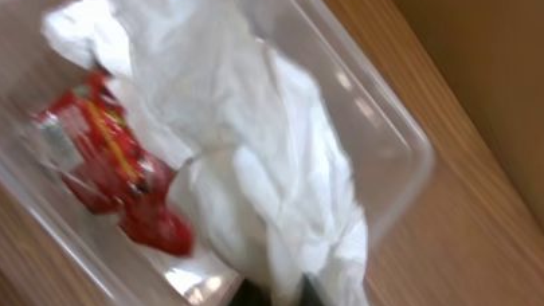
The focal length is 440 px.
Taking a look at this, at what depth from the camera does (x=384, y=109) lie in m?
0.372

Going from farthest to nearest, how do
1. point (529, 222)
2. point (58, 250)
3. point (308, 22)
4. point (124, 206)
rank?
point (529, 222), point (308, 22), point (58, 250), point (124, 206)

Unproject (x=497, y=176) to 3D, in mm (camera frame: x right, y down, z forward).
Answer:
(206, 21, 395)

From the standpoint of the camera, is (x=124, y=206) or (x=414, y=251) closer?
(x=124, y=206)

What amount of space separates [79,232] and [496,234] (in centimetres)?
34.2

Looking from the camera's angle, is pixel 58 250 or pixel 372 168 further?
pixel 372 168

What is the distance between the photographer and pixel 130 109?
279mm

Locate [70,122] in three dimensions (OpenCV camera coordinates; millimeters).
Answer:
(-124, -19, 269)

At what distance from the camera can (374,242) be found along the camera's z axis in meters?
0.354

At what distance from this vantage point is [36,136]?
26.4cm

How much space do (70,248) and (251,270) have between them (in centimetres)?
24.8

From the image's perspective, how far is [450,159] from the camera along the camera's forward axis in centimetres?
38.4

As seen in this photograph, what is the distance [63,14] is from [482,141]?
35.6 cm

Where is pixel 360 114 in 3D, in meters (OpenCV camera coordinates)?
(0.075, -0.032, 0.365)

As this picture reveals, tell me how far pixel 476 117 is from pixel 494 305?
166mm

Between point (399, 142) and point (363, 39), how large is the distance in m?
0.095

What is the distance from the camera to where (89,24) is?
27.8 cm

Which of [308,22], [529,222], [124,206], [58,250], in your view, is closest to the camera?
[124,206]

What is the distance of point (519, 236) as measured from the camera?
39.4cm

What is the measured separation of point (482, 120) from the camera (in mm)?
389

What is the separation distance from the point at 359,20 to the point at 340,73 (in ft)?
0.173

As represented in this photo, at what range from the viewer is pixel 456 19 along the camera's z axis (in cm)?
35.7

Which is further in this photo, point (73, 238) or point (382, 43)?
point (382, 43)
